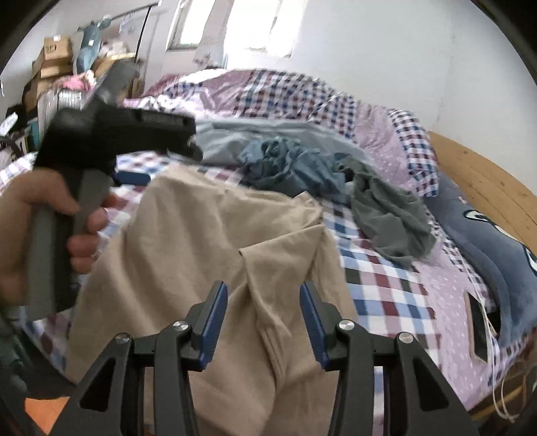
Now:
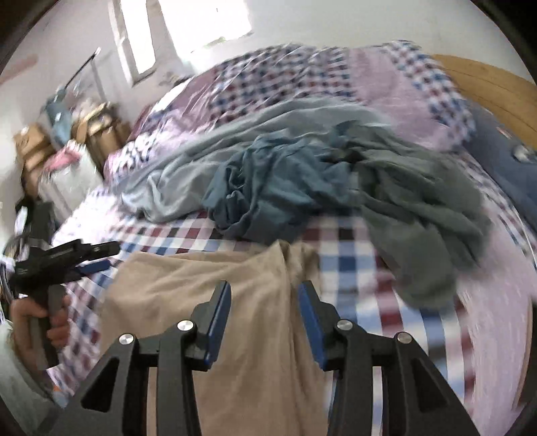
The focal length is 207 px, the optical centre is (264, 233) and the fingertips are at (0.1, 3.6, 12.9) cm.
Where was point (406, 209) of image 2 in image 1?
[384, 207]
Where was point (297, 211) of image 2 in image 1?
[312, 187]
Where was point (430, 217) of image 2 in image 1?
[398, 213]
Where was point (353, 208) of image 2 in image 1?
[342, 203]
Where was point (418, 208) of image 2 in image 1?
[392, 207]
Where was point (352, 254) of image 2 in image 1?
[343, 225]
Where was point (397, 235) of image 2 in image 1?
[376, 216]
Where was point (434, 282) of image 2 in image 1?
[399, 248]
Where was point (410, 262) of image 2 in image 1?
[384, 231]
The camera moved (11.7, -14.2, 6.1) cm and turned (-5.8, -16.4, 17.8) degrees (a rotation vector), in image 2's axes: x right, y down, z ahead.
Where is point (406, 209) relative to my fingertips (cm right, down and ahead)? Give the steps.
Same point in image 1: (384, 207)
Lens distortion: too large to triangulate
Depth by eye ≈ 20.9 cm
Right of the camera ≈ 17.4 cm
Down from the camera ≈ -3.0 cm
From the fingertips = (right, down, depth) − fingertips = (17.4, -3.0, 20.9) − (0.1, 3.6, 12.9) = (17.3, -6.6, 8.0) cm
Between the fingers? no
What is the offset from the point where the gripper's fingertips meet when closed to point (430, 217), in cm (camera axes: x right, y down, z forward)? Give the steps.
Same point in image 1: (398, 213)
Lens distortion: too large to triangulate
Depth by eye ≈ 18.7 cm
Right of the camera ≈ 19.7 cm
Down from the camera ≈ -1.8 cm
From the fingertips = (right, down, depth) − fingertips = (19.7, -1.8, 18.7) − (0.1, 3.6, 12.9) = (19.6, -5.4, 5.8) cm
Between the fingers? no
